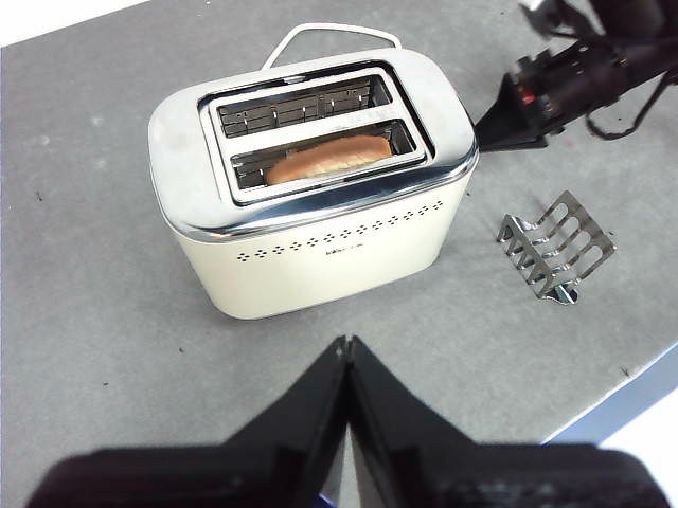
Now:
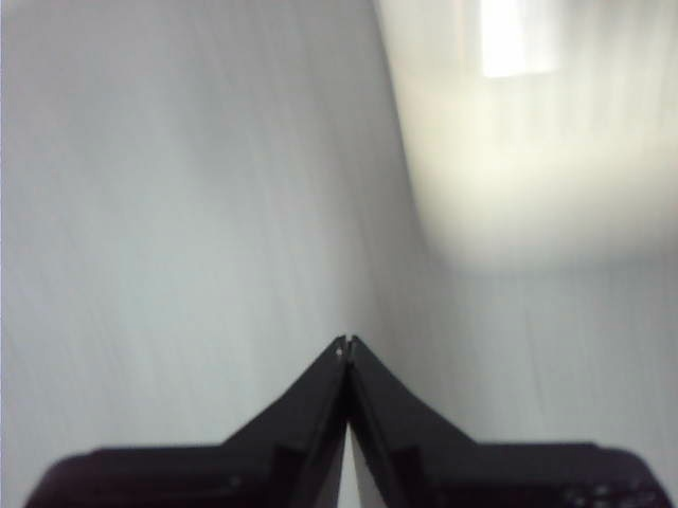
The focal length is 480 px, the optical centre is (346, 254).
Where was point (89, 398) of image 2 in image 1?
out of view
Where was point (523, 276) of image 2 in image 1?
[290, 350]
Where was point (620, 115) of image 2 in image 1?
[312, 259]
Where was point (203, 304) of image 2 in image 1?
[39, 414]
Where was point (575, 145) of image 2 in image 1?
[295, 274]
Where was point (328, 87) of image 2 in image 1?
[135, 220]
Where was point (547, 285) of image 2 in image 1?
[305, 353]
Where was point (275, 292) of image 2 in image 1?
[104, 394]
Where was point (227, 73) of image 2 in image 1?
[41, 211]
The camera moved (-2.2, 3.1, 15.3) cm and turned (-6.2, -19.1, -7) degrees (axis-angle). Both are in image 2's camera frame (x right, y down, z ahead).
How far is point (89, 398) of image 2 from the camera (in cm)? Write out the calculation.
Match in image 1: out of view, so can't triangulate
Estimated depth ≈ 36.0 cm
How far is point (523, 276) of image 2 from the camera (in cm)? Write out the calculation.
Match in image 1: (290, 350)
Lens distortion: small
With the camera's turn undone = (290, 350) rotated by (6.2, 19.1, 7) degrees = (443, 300)
Parallax in x = 443 - 523 = -80 px
Pixels from centre = 443 - 346 = 97 px
Depth = (focal length × move right - pixels from centre × move ahead) / parallax = (480 × (-2.2) - 97 × 15.3) / (-80) = (-1056 - 1484.1) / (-80) = -2540.1 / (-80) = 31.8 cm
